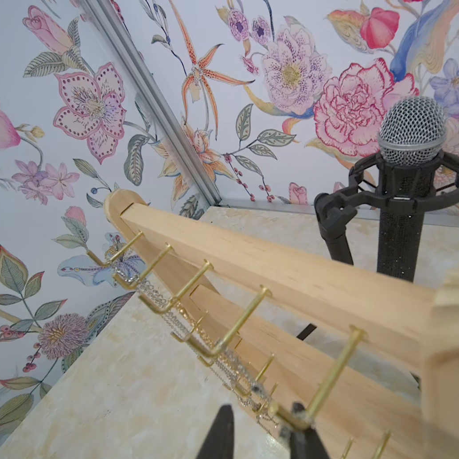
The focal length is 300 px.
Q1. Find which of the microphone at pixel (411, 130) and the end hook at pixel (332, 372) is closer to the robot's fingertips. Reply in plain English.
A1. The end hook is the nearer one.

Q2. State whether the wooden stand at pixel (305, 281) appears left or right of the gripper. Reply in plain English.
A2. That's right.

